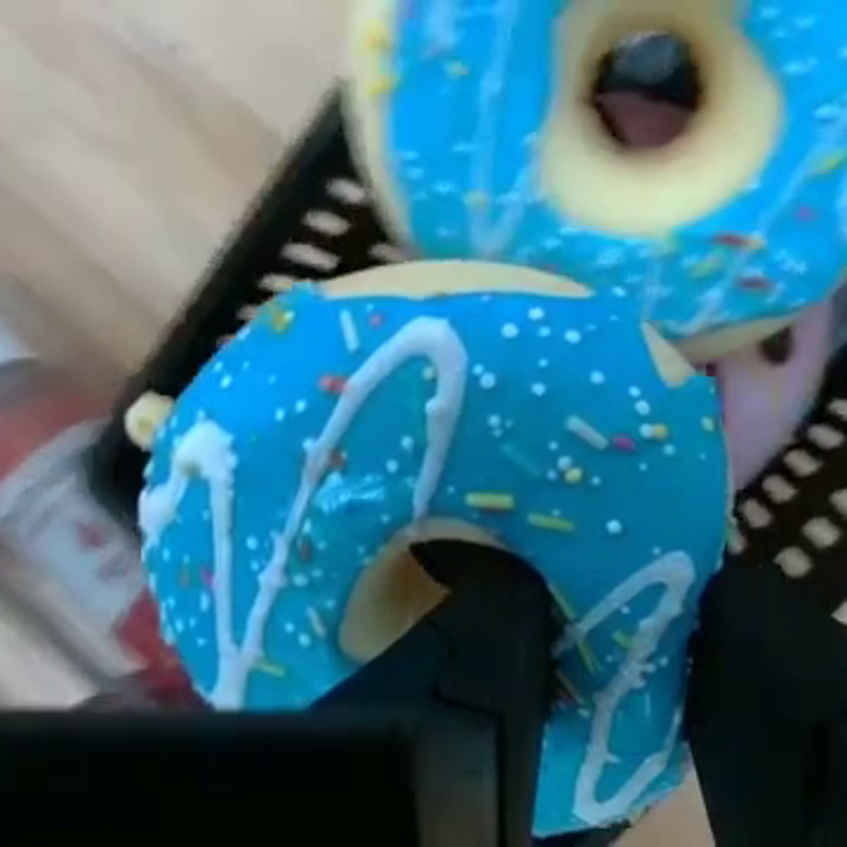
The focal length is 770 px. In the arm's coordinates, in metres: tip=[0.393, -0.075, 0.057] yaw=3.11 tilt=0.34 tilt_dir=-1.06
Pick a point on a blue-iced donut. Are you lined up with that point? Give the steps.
Blue-iced donut: pixel (431, 509)
Where the gripper would land: (610, 556)
Offset right in the image: about -0.016 m
Offset up in the image: about 0.011 m
Image right, in the arm's axes = (cos(yaw), sin(yaw)) = (cos(3.11), sin(3.11)) = (-1.000, 0.032)
Image up, in the arm's axes = (-sin(yaw), cos(yaw)) = (-0.032, -1.000)
Move = offset right * image right + offset up * image up = -0.016 * (-1.000, 0.032) + 0.011 * (-0.032, -1.000) = (0.016, -0.012) m
Target = tip + move = (0.393, -0.075) + (0.016, -0.012) = (0.409, -0.087) m
Length of the move = sqrt(0.016^2 + (-0.012)^2) = 0.02000 m
Lined up (within 0.02 m)? 0.02000 >= 0.02, so no
